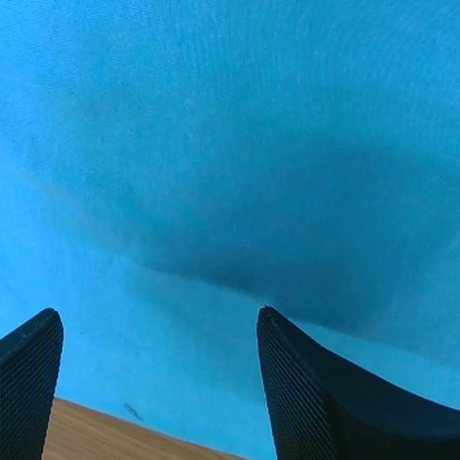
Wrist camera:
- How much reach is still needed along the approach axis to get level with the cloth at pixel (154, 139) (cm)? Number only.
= 3.7
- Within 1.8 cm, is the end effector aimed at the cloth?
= No
